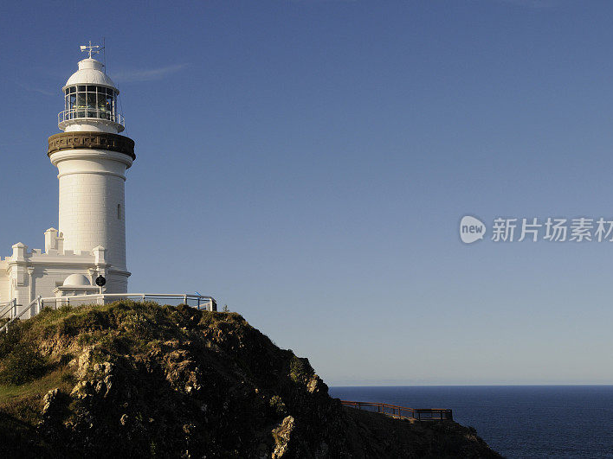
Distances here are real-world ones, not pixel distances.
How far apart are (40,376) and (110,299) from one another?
40.4ft

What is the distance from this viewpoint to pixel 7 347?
110ft

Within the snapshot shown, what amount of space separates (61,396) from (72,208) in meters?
24.2

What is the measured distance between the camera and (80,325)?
111 ft

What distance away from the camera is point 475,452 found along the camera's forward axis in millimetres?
54515

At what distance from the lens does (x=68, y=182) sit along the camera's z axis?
51.3 metres

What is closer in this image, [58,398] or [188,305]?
[58,398]

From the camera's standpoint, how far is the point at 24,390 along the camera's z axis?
30.1 m

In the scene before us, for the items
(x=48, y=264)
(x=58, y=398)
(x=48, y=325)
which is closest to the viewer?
(x=58, y=398)

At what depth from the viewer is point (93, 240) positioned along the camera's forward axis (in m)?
50.5

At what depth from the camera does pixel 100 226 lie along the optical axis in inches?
2005

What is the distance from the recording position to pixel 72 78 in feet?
174

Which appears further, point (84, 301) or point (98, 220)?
point (98, 220)

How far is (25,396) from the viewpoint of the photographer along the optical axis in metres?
29.1

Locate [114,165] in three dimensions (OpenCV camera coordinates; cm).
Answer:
(-1365, -456, 5183)

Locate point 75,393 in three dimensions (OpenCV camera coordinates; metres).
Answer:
(-9.29, 6.62, 29.32)

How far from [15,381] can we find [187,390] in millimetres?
7230

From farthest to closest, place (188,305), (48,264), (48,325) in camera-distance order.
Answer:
(48,264) → (188,305) → (48,325)

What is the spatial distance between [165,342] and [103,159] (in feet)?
70.8

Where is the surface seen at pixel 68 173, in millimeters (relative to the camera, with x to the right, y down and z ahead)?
(-16757, -3966, 51323)

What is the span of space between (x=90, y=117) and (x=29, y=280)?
1262 cm

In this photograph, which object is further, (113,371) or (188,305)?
(188,305)

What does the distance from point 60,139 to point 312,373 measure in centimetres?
2482
